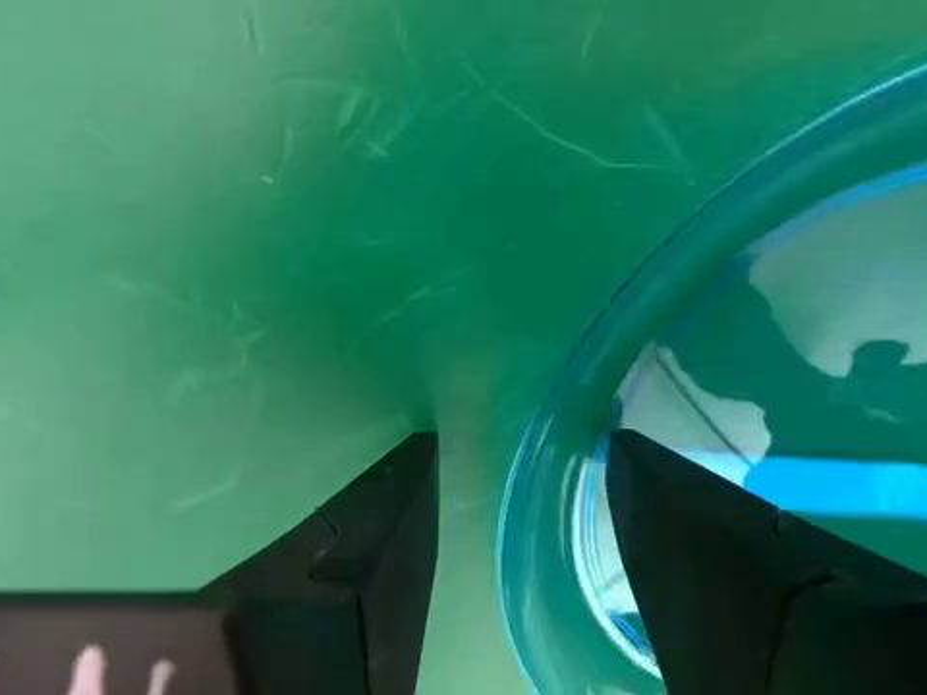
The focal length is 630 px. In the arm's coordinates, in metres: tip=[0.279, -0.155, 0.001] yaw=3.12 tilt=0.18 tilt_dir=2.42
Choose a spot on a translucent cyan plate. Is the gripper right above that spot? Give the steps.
Translucent cyan plate: at (831, 344)
Going straight down, the gripper lands at: (519, 463)
Offset right in the picture ≈ 0.052 m
Offset up in the picture ≈ 0.021 m
Picture right, in the arm's axes = (cos(yaw), sin(yaw)) = (cos(3.12), sin(3.12)) = (-1.000, 0.022)
Picture up, in the arm's axes = (-sin(yaw), cos(yaw)) = (-0.022, -1.000)
Move = offset right × picture right + offset up × picture up = 0.052 × (-1.000, 0.022) + 0.021 × (-0.022, -1.000) = (-0.052, -0.020) m
Goal = tip + move = (0.279, -0.155) + (-0.052, -0.020) = (0.227, -0.175) m
Length of the move = √((-0.052)² + (-0.020)²) = 0.056 m
Lined up (within 0.02 m)? 0.056 ≥ 0.02, so no
